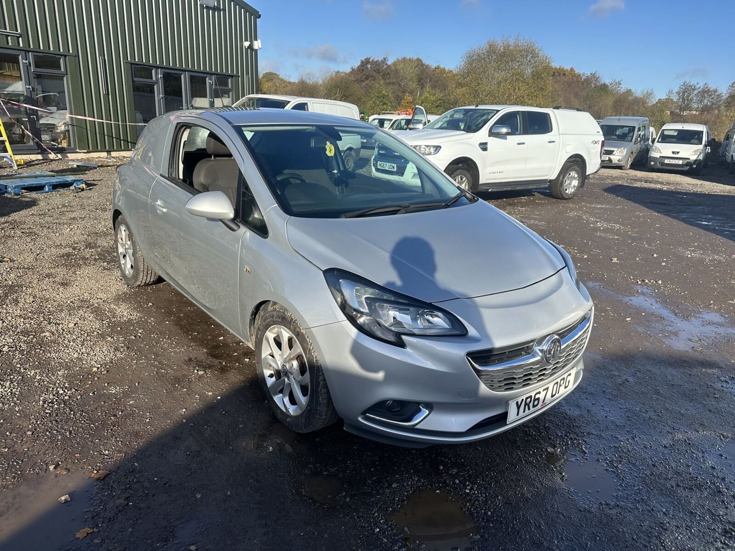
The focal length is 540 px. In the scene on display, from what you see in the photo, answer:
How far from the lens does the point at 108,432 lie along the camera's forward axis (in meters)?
3.01

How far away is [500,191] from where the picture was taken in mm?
13148

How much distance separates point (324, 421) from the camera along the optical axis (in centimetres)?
283

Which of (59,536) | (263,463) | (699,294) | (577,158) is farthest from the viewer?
(577,158)

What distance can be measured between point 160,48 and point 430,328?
17.0m

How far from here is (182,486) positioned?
2.61 meters

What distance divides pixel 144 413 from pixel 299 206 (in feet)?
5.07

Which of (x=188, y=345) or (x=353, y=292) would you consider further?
(x=188, y=345)

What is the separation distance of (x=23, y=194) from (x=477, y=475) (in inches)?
395

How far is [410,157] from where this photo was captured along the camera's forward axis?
424 centimetres

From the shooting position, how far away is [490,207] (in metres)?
3.81

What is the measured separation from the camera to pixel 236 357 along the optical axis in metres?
3.95

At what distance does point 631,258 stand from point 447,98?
1252 inches

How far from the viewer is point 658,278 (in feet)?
20.6

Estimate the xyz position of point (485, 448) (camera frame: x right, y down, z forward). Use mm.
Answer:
(666, 972, 3012)

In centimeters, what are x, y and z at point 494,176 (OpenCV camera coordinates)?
(249, -194, 1050)

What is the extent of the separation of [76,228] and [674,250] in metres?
8.50

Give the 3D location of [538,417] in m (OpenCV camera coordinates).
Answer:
(1.06, 0.88, 3.32)

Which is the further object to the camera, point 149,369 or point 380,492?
point 149,369

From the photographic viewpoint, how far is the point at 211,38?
1767 cm

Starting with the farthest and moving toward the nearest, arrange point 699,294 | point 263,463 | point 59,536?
point 699,294
point 263,463
point 59,536

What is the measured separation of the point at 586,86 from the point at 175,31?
146 ft

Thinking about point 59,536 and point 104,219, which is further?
point 104,219
